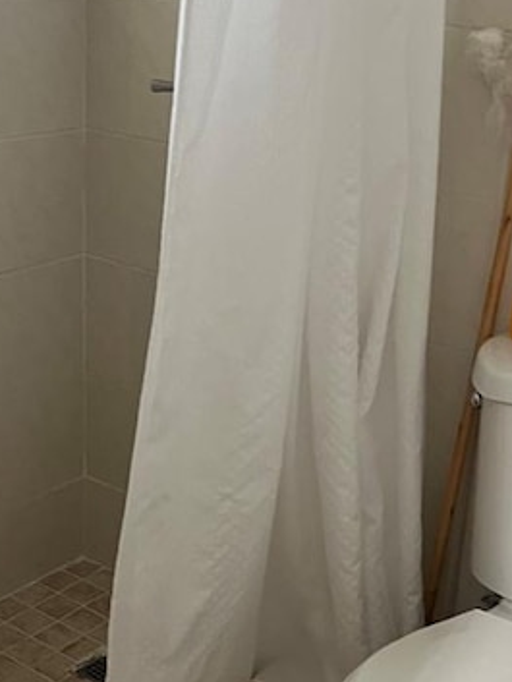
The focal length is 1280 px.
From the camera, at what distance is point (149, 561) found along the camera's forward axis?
1.72 m

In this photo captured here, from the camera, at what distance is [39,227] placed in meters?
2.35

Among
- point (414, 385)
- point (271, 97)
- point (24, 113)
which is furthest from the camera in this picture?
point (24, 113)

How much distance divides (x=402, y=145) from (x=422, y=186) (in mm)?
76

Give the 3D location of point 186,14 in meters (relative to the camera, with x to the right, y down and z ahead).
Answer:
(-0.08, -0.38, 1.52)

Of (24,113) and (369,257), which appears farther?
(24,113)

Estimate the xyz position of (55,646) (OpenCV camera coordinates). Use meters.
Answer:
(-0.37, 0.57, 2.33)

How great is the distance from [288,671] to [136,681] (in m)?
0.31

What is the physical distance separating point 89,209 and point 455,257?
762 mm

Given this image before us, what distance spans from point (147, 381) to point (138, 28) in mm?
868

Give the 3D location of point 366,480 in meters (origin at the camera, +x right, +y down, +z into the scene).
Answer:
(0.16, 0.21, 1.91)

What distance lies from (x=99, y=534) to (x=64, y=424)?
258 millimetres

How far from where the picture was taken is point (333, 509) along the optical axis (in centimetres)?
186

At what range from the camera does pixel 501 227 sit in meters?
1.93

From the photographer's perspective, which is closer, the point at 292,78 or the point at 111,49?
the point at 292,78

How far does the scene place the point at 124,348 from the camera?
2.46 m

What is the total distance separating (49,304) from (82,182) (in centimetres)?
23

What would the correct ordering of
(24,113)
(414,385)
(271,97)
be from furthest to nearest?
1. (24,113)
2. (414,385)
3. (271,97)

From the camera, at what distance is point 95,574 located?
258 centimetres

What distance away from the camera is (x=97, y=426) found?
254 centimetres

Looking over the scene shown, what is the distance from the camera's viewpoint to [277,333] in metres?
1.72

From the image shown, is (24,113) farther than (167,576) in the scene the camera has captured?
Yes

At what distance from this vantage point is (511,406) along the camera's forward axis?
1798 mm
